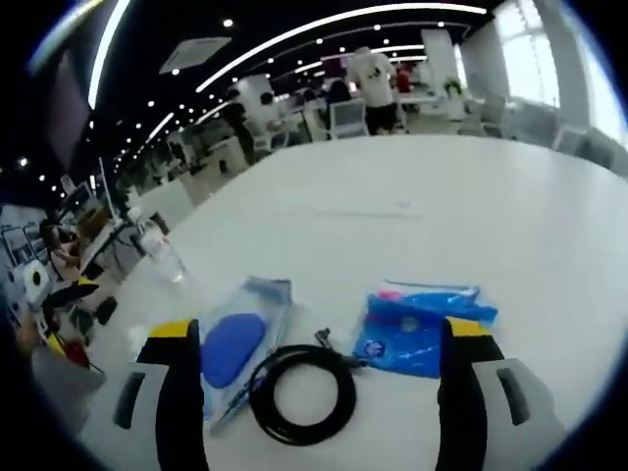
Which is farther from the spot the photo was taken from, pixel <393, 232> or pixel <177, 165>?
A) pixel <177, 165> B) pixel <393, 232>
A
What distance is there between pixel <250, 305> and pixel <443, 239>?
A) 0.084 metres B) 0.155 metres C) 0.284 metres
C
Tell which is farther away: pixel <270, 140> or pixel <365, 240>.
A) pixel <270, 140> B) pixel <365, 240>
A
Estimate how far from the lens pixel <443, 239> is.
A) 0.508 metres B) 0.265 metres
B
Estimate the real-world distance between pixel <177, 165> and pixel <365, 240>.
A) 2.808 metres B) 11.455 metres C) 5.672 metres D) 1.390 metres
C
What distance is there between pixel <270, 140> and pixel <393, 232>?
A) 2.848 metres B) 0.864 metres C) 5.171 metres D) 1.568 metres
A
Give me the range from the camera to pixel <432, 119>.
A) 1.251 metres B) 2.033 metres
B
